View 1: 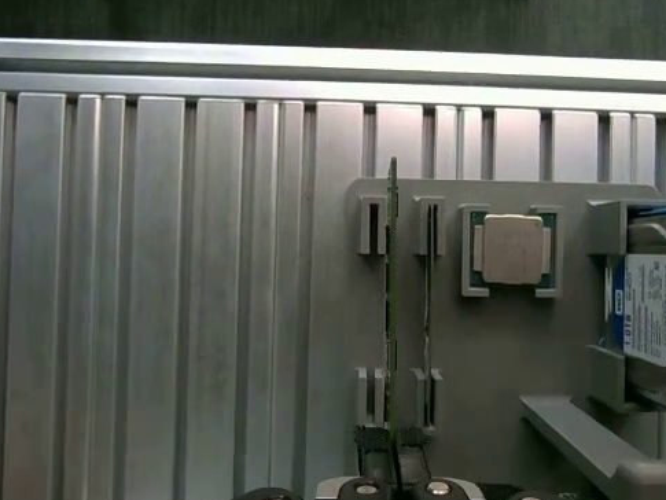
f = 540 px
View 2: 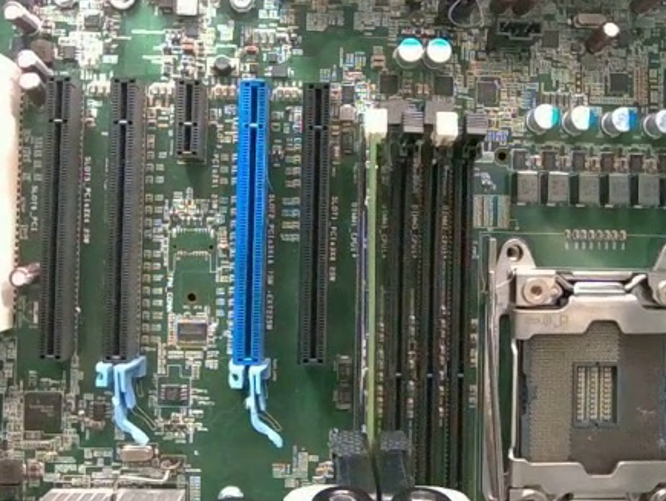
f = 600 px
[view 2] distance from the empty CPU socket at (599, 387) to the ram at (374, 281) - 8.4 cm.
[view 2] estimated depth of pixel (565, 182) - 19.9 cm.
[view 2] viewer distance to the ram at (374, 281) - 19.9 cm.
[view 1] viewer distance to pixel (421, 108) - 35.9 cm.
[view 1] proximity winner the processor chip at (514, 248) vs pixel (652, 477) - Pixel (652, 477).
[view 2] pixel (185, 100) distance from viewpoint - 19.2 cm.
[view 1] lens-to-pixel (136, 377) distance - 36.5 cm.
